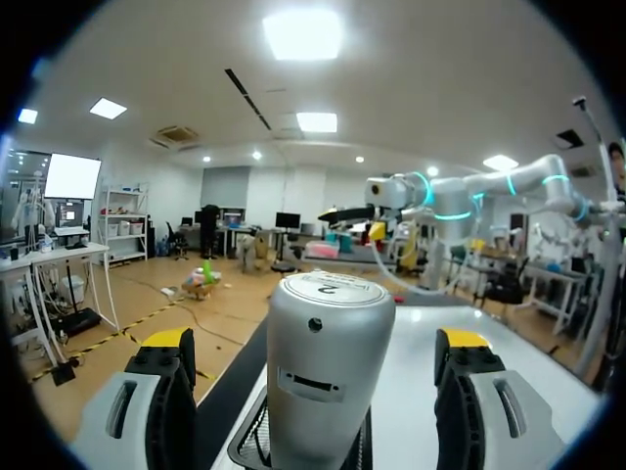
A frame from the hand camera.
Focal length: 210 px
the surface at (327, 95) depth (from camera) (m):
2.16
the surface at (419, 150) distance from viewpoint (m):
3.41
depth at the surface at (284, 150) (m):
4.09
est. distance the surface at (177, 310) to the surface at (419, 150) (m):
4.59
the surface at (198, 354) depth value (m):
1.19
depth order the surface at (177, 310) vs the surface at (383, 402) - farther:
surface at (177, 310)
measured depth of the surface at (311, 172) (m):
5.13
